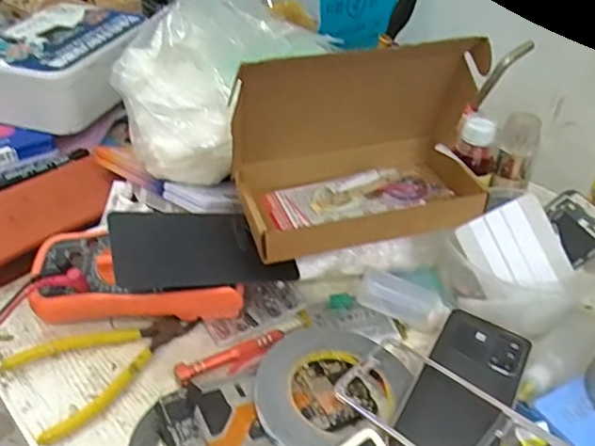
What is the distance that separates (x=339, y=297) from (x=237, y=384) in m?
0.137

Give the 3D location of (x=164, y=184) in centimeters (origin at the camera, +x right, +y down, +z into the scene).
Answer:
(-13.0, -3.7, 56.1)

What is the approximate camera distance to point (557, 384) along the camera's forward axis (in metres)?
0.448

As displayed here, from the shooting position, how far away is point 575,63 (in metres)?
0.769

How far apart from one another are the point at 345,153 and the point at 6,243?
334 millimetres

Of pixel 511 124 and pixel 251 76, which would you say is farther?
pixel 511 124

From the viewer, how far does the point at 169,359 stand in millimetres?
480

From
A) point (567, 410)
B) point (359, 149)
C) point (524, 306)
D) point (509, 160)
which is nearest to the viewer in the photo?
point (567, 410)

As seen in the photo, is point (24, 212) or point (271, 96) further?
point (24, 212)

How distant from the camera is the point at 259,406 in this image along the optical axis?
41.6cm

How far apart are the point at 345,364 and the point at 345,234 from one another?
4.18 inches

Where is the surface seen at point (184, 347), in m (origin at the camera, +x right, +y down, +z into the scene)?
(-0.096, 0.106, 0.491)

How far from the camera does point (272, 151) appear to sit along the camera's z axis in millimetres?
527

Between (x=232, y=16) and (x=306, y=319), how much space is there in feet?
0.956

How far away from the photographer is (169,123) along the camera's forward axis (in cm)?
55.1

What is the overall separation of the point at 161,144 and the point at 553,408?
0.401 m

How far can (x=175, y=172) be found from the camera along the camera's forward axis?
556 millimetres

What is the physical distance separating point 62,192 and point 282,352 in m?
0.325

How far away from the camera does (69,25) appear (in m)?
0.771

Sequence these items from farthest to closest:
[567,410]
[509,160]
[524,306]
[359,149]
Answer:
[509,160] → [359,149] → [524,306] → [567,410]

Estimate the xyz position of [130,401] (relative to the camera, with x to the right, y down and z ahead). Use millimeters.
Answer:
(-129, 138, 445)

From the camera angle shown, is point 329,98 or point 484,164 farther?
point 484,164

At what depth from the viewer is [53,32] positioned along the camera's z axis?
0.743 m
